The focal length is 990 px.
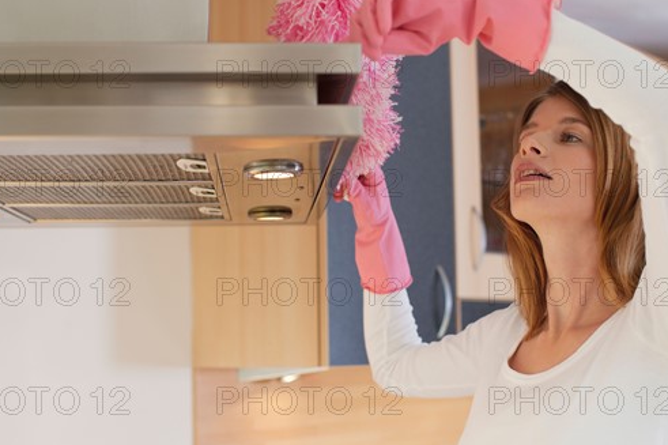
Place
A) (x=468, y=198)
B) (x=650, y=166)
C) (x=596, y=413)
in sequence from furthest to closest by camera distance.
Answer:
(x=468, y=198), (x=596, y=413), (x=650, y=166)

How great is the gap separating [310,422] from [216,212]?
45.0 inches

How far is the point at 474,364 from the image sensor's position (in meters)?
1.51

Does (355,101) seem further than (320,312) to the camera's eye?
No

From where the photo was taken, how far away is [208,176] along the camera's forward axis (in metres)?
1.03

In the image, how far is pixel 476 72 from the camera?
2.40m

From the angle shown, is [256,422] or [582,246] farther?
[256,422]

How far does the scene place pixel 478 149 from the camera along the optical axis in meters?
2.37

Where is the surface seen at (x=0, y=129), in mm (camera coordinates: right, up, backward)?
(-275, 76, -819)

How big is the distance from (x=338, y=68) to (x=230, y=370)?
4.44 ft

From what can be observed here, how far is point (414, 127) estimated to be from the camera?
218 cm

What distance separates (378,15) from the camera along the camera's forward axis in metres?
0.88

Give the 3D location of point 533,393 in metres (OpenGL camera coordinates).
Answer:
(0.26, -0.22, -1.26)

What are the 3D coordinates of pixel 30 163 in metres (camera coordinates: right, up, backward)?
(-0.29, 0.06, -0.95)

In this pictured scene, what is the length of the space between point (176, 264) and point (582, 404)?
1.03 metres

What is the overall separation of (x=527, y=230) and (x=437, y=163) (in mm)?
800

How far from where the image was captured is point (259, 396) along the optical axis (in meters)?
2.17

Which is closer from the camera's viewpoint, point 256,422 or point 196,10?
point 196,10

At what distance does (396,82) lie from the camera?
1080mm

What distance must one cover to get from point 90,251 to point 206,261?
228 mm

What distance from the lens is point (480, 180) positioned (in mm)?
2383

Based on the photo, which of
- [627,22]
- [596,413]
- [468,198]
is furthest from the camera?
[627,22]

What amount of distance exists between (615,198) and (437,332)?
96 centimetres
